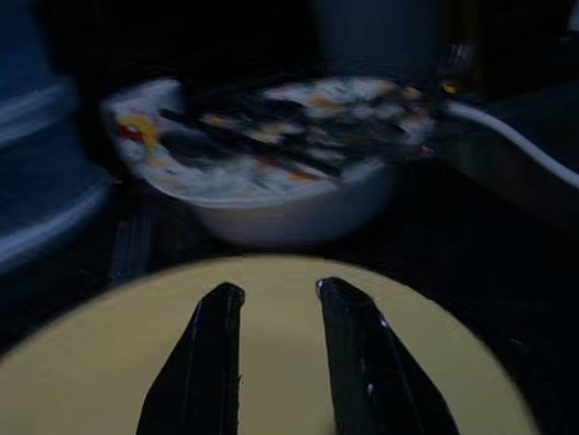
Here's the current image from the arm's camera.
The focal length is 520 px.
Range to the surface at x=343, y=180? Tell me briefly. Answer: It's 10.6 inches away.
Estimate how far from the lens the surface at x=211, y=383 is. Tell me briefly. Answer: The camera is 3.0 inches from the surface at x=211, y=383.
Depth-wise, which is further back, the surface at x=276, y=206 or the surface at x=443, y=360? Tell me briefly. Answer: I'd go with the surface at x=276, y=206.
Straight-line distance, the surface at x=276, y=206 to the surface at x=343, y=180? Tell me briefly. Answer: The distance is about 1.5 inches.
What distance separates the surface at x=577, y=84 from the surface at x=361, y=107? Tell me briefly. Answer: Estimated: 12.2 inches.
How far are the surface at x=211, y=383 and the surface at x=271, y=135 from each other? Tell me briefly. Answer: 10.7 inches or so.
